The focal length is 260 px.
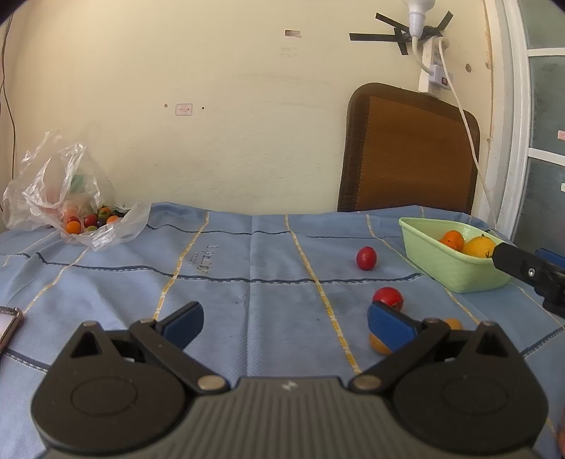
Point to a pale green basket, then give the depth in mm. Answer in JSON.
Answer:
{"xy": [451, 274], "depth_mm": 272}

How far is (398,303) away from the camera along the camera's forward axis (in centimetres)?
22.2

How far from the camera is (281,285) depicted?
0.893 feet

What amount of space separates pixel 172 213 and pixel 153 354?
462 millimetres

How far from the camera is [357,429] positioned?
0.146ft

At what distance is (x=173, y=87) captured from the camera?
0.41m

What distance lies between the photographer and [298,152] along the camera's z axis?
19.48 inches

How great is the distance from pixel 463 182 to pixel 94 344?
2.367 feet

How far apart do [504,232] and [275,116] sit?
61.9cm

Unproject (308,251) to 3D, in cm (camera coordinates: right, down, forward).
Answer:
(2.7, 1.1, 36.8)

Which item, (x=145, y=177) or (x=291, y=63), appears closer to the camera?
(x=291, y=63)

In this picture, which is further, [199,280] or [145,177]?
[145,177]

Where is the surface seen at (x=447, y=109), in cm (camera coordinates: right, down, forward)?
(35.7, -30.3, 46.0)

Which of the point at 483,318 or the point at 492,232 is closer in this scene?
the point at 483,318

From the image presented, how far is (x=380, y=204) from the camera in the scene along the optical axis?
1.756 ft

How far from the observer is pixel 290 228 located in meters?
0.47

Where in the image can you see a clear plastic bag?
(66, 197)

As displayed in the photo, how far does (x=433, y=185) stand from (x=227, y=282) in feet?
1.67

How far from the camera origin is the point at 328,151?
50.1 cm

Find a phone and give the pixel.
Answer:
[9,327]
